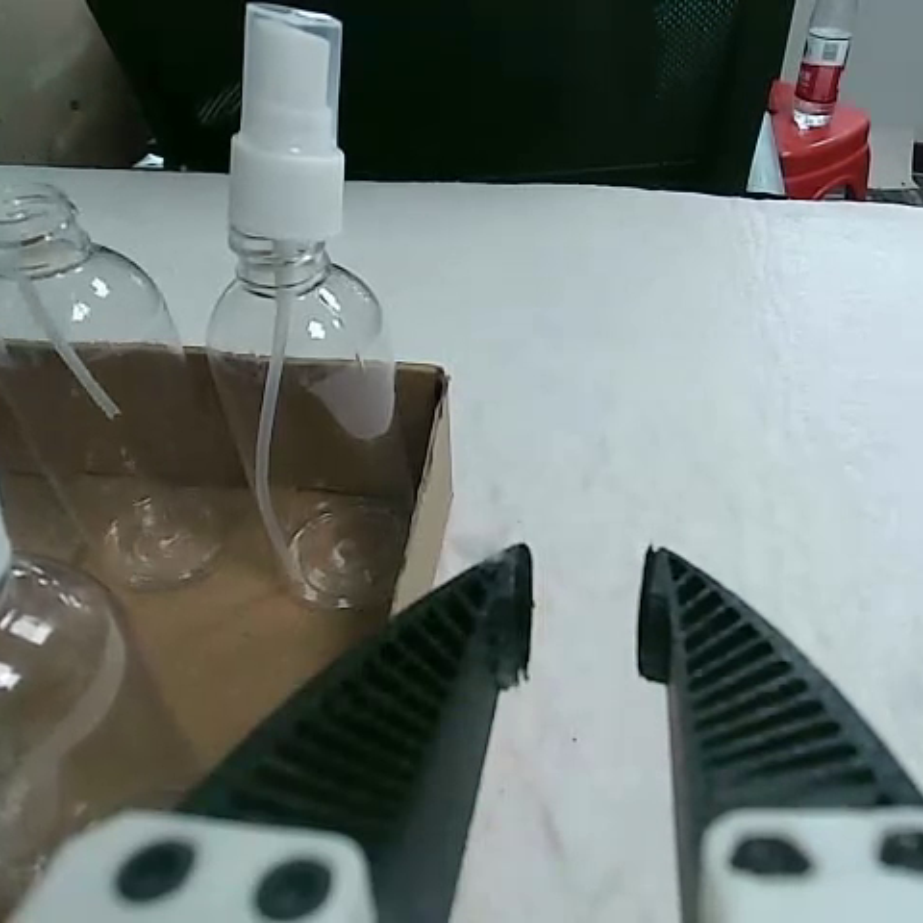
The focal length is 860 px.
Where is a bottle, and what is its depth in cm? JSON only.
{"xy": [297, 308], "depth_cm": 22.7}
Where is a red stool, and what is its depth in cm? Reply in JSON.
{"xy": [825, 162], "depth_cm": 159.5}
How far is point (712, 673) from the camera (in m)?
0.102
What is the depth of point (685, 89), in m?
0.638
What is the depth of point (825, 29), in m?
1.569
